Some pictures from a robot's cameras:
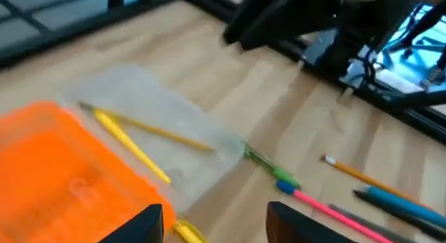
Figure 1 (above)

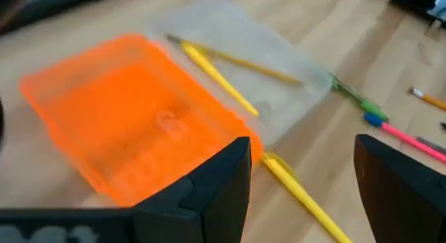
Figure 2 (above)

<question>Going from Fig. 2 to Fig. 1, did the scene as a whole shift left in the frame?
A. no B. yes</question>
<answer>B</answer>
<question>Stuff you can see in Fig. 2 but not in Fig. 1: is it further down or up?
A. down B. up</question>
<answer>A</answer>
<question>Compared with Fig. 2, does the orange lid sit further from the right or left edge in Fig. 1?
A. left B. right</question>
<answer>B</answer>
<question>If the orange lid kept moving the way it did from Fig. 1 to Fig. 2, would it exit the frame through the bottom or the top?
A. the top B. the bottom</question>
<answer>A</answer>
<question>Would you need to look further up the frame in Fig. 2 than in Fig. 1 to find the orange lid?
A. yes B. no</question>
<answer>A</answer>
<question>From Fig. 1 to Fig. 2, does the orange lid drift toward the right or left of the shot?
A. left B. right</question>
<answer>B</answer>
